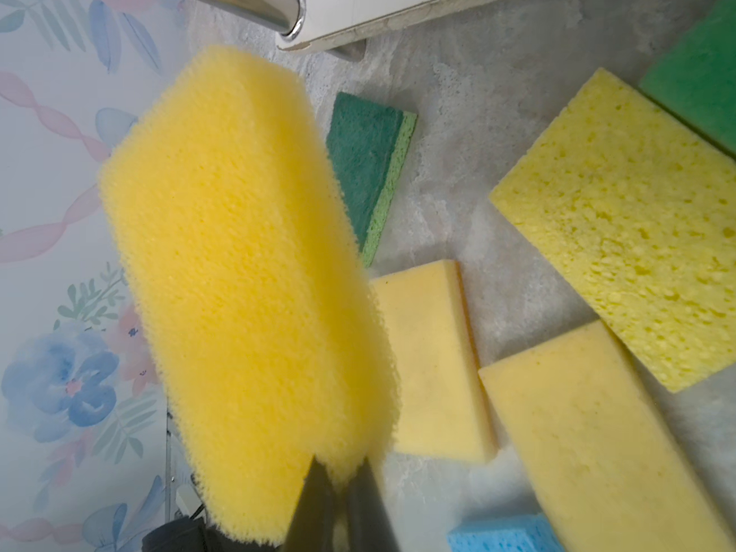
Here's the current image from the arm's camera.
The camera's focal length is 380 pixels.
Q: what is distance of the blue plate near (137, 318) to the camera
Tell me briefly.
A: I don't see a blue plate.
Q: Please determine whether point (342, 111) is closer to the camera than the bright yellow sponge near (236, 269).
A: no
